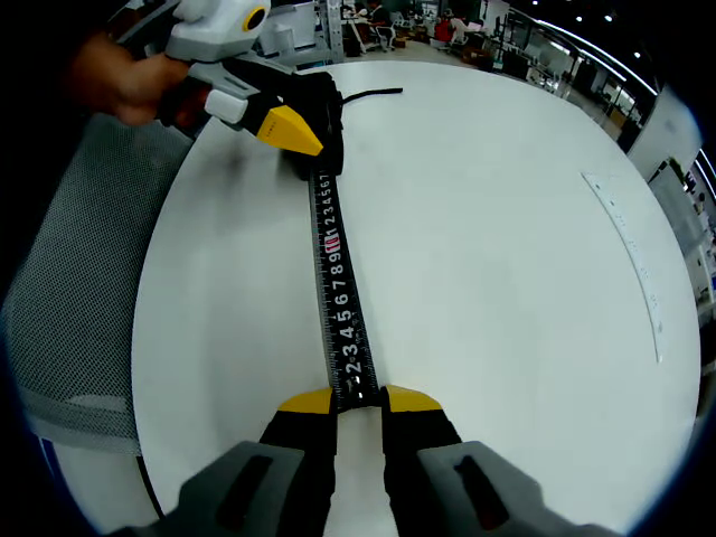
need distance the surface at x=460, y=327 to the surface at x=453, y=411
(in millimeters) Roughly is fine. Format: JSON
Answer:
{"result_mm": 53}
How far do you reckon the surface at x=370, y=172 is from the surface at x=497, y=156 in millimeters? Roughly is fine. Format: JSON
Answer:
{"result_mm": 152}
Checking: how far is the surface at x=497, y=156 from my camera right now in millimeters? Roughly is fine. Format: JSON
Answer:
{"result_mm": 210}
